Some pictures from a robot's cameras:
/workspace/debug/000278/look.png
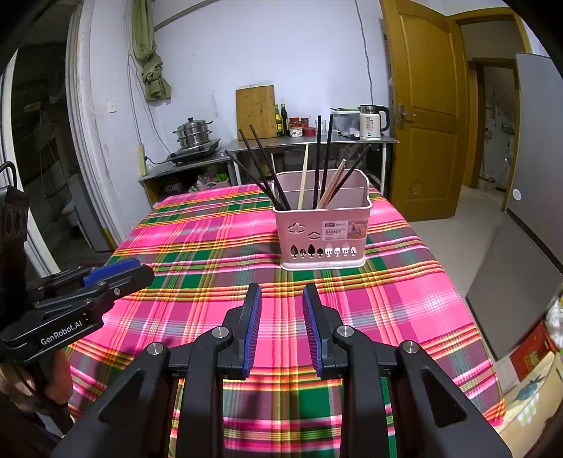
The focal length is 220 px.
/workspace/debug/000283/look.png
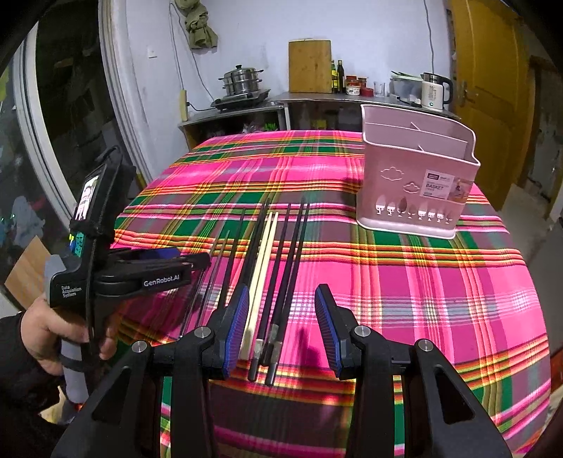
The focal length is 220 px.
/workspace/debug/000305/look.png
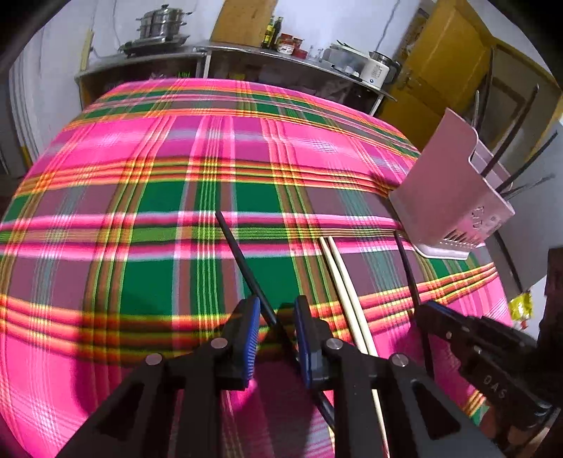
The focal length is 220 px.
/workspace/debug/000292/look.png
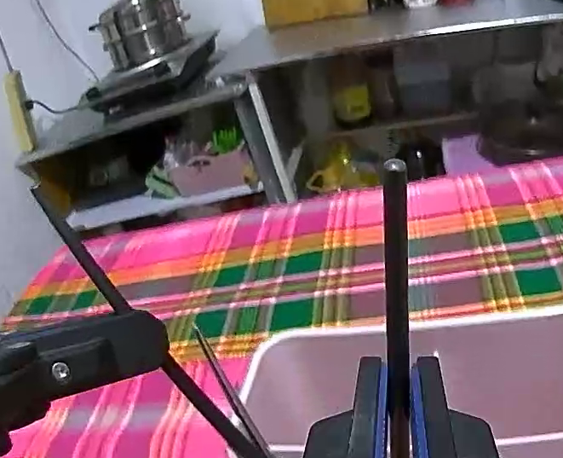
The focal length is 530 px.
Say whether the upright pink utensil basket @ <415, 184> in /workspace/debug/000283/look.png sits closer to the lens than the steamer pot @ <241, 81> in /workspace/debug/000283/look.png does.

Yep.

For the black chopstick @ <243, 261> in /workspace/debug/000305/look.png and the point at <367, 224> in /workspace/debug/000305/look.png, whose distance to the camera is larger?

The more distant is the point at <367, 224> in /workspace/debug/000305/look.png.

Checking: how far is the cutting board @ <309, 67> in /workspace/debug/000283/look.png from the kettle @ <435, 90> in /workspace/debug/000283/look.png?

Looks like 88.2 centimetres.

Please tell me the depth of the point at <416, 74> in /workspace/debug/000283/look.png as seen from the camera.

103.5 centimetres, roughly.

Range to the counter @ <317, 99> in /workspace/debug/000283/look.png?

105.9 centimetres from the camera.

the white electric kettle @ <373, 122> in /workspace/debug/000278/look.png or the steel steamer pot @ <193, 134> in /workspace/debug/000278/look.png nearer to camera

The white electric kettle.

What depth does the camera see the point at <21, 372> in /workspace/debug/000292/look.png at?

The depth is 11.4 centimetres.

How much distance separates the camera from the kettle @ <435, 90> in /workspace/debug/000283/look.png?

Around 78.4 centimetres.

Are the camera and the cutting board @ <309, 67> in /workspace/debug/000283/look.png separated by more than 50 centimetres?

Yep.

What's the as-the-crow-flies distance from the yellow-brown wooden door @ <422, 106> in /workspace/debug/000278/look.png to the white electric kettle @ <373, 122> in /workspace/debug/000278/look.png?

They're about 50.8 centimetres apart.

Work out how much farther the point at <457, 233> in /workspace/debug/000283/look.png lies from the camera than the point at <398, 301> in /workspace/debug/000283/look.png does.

Just about 4.8 centimetres.

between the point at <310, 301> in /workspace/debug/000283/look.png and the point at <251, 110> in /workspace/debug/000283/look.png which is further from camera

The point at <251, 110> in /workspace/debug/000283/look.png is the more distant one.

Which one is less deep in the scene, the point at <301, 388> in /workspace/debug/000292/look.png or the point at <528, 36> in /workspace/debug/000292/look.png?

I'd say the point at <301, 388> in /workspace/debug/000292/look.png.

